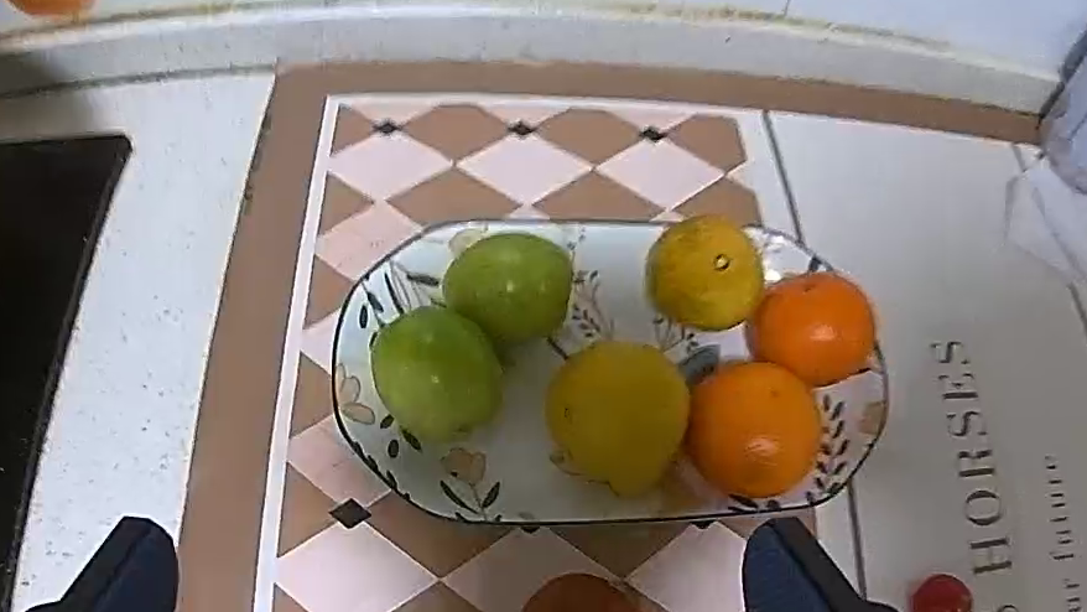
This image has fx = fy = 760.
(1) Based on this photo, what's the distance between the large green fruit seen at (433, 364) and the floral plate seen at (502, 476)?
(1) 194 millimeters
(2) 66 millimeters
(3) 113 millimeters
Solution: 2
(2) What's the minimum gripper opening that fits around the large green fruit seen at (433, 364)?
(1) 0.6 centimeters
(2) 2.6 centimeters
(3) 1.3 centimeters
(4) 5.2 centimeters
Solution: 4
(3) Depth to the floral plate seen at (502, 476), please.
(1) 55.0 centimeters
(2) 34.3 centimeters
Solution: 2
